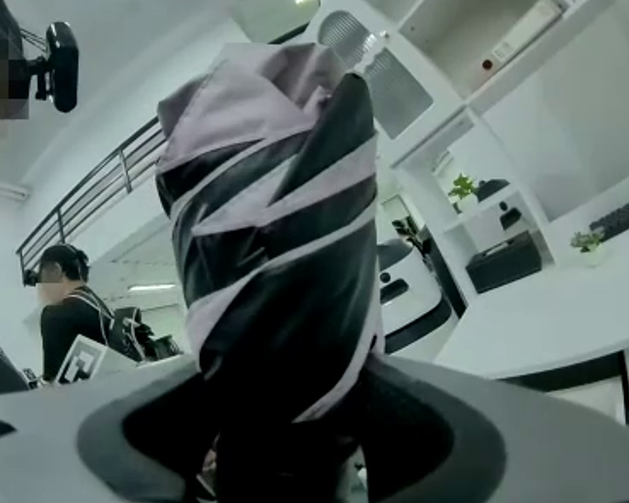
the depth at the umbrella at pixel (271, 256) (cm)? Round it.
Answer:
8
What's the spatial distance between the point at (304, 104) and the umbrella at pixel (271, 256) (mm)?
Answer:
57
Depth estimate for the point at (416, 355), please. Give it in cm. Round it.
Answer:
120
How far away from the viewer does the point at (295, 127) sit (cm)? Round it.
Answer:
8
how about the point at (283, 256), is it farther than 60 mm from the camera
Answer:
Yep.
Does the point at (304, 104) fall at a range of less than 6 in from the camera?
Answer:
Yep.
